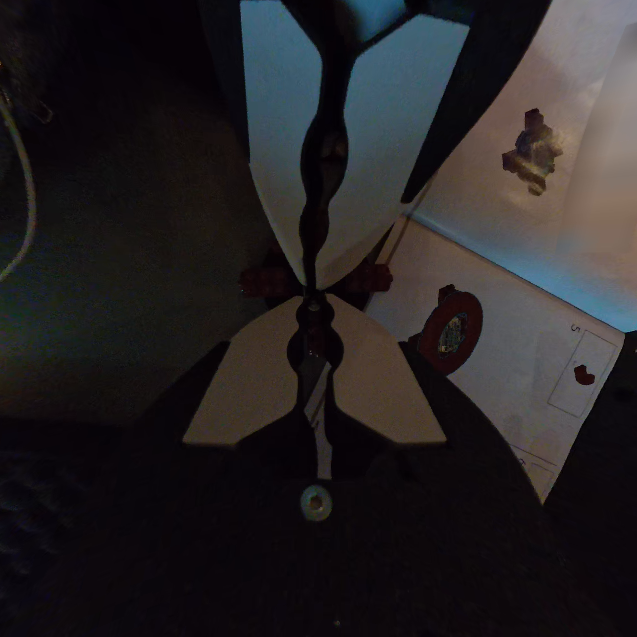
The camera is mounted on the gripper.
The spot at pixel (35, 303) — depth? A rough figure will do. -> 0.15 meters
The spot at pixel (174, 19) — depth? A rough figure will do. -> 0.14 meters
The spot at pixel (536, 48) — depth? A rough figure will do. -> 0.17 meters
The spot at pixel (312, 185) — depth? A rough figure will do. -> 0.10 meters
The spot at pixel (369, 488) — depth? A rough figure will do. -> 0.05 meters
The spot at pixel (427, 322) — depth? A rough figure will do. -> 0.17 meters
